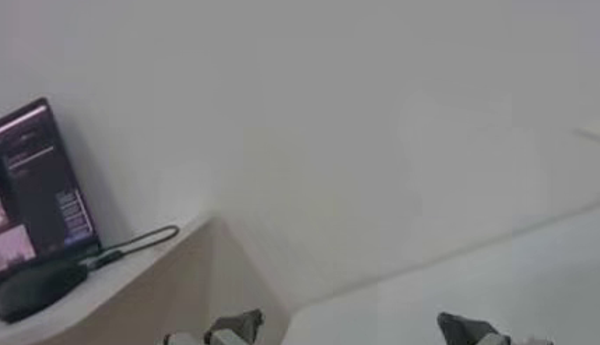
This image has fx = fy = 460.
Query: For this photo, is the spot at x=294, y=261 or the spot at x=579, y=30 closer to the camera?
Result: spot at x=579, y=30
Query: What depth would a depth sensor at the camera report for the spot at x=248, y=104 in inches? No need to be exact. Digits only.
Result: 27
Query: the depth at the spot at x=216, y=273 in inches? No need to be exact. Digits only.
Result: 30
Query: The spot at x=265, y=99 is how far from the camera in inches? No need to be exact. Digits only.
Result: 27
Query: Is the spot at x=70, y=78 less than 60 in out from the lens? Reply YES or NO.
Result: YES
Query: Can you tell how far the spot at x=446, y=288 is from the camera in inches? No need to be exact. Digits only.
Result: 23
